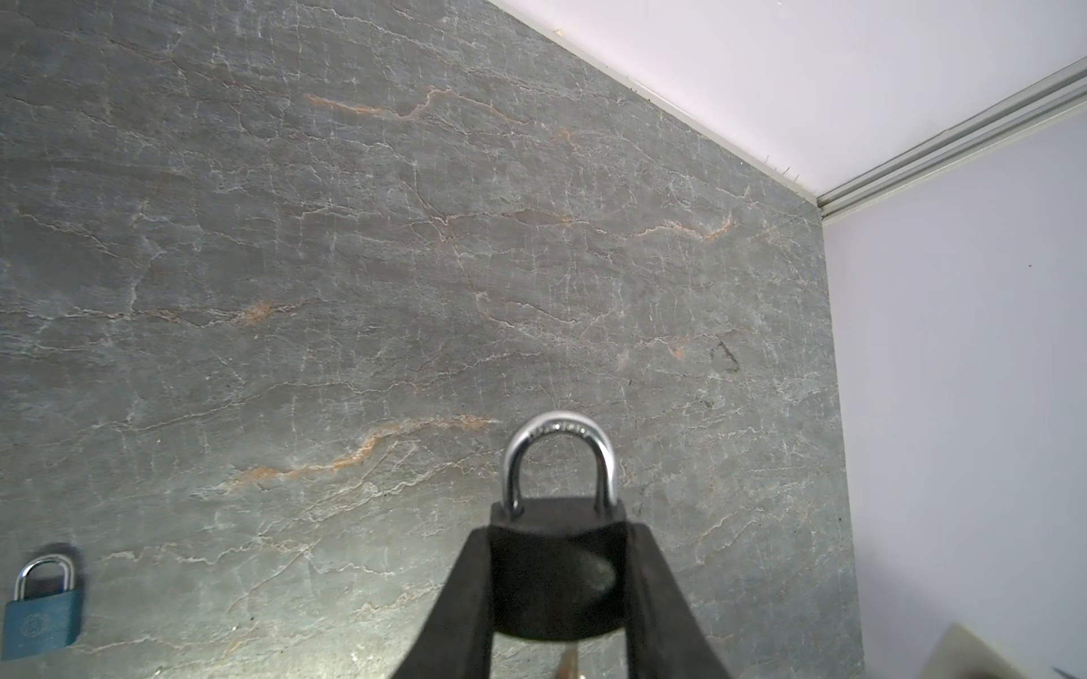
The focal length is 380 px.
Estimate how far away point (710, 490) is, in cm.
40.6
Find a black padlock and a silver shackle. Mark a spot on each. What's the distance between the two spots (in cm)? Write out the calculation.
Black padlock: at (556, 538), depth ≈ 8.3 cm
Silver shackle: at (560, 420), depth ≈ 8.4 cm
Difference in the image plane ≈ 2.4 cm
Depth difference = 8.4 - 8.3 = 0.1 cm
Distance = √(difference in the image plane² + depth difference²) = √(2.4² + 0.1²) = 2.4 cm
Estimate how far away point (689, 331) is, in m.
0.440
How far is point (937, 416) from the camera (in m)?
0.477
